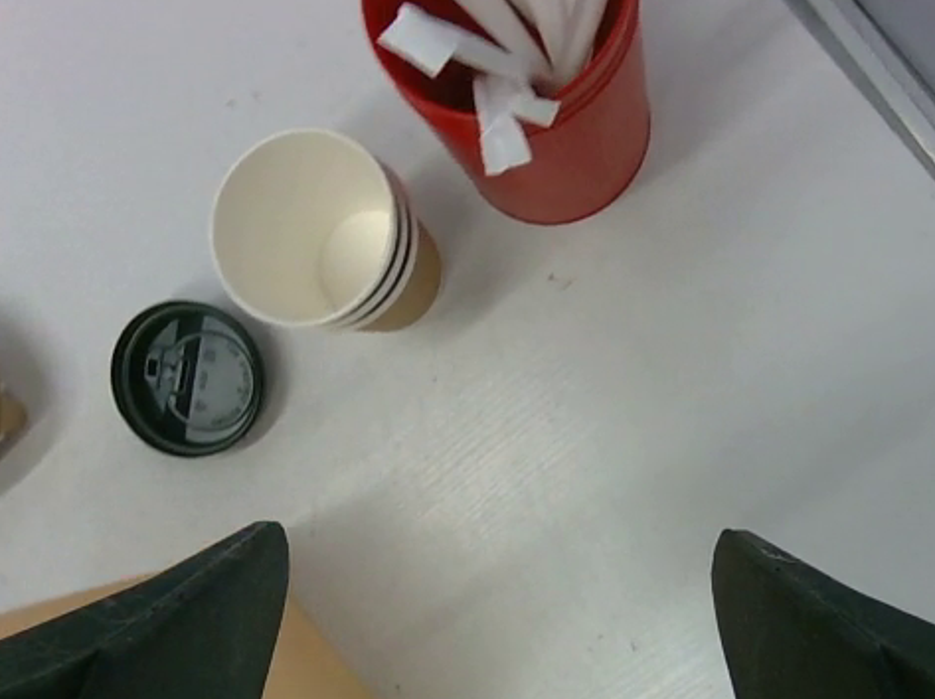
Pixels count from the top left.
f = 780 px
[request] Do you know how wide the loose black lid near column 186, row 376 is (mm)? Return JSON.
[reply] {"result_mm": 94}
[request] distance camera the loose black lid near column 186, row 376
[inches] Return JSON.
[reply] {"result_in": 18.2}
